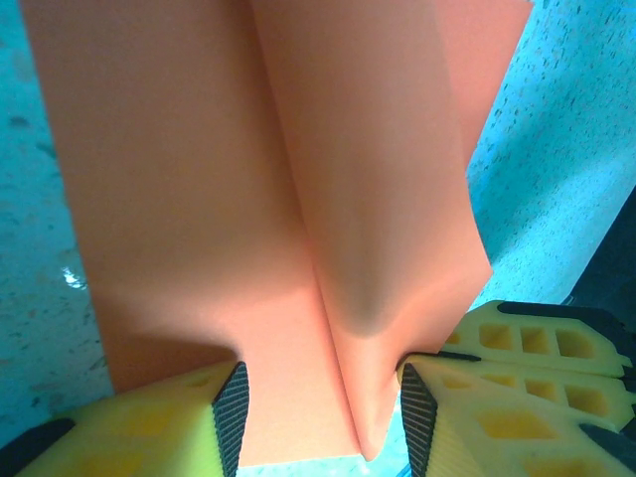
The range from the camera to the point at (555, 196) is 22 cm.
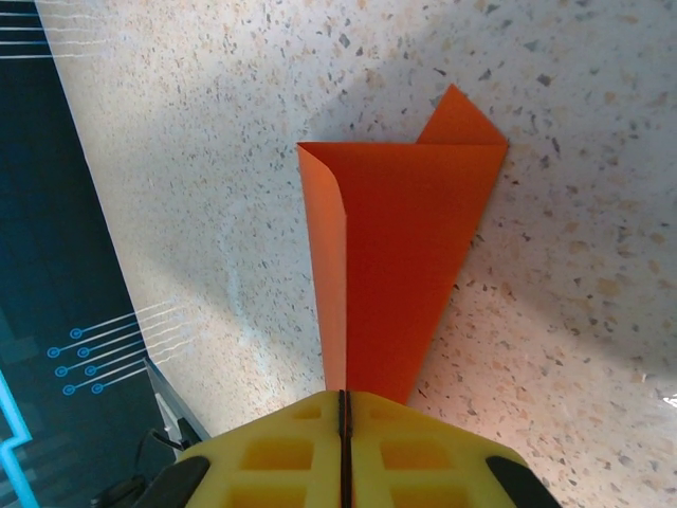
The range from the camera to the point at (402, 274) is 11 cm.
